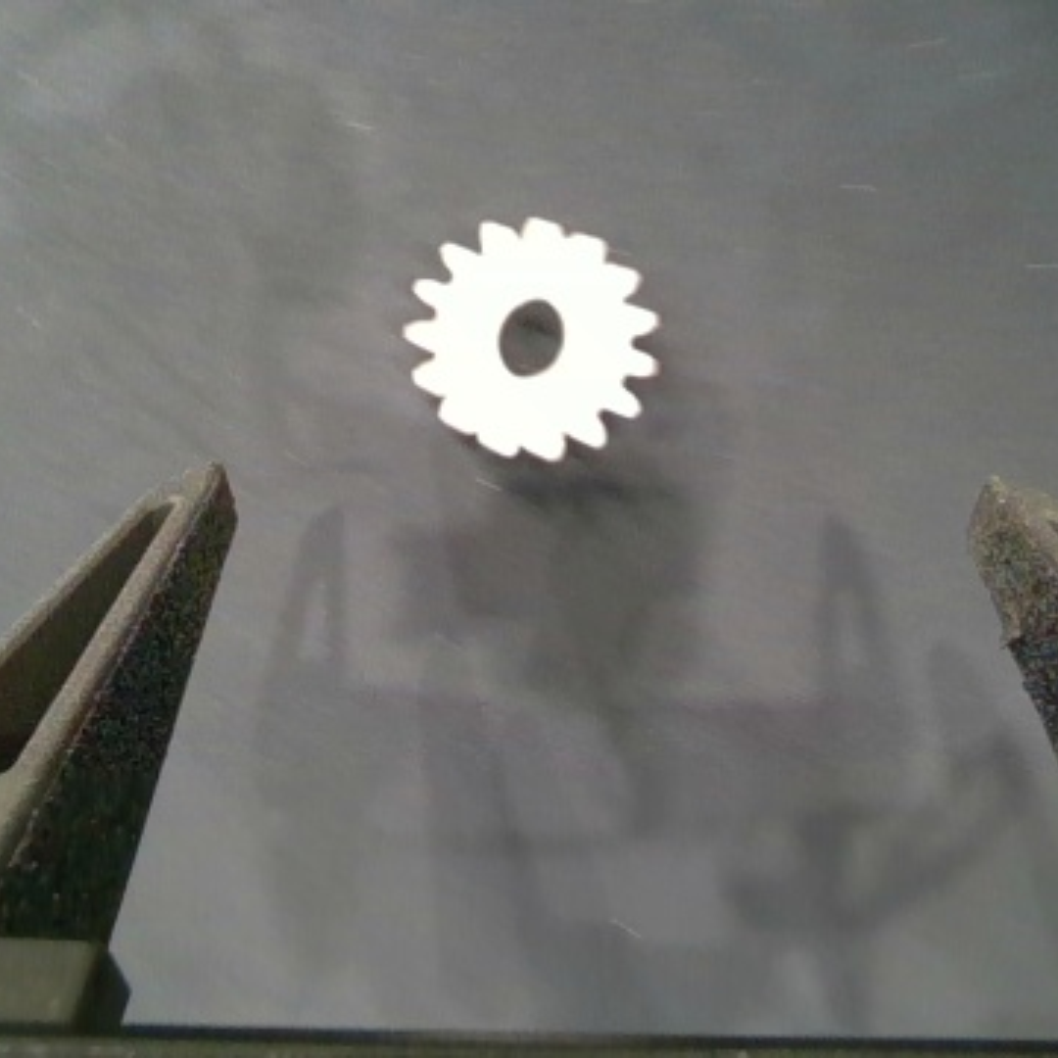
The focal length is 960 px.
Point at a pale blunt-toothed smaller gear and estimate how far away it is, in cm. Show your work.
Pixel: (539, 263)
Edge pixels: (492, 452), (570, 233)
Size in the image = √((570 − 492)² + (452 − 233)²) = 232 px
Real size ≈ 4.2 cm
Distance = focal length × real size / size in the image = 960 × 4.2 / 232 = 17.4 cm
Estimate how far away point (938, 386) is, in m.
0.200
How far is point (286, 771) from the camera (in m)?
0.196
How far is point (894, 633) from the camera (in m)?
0.200
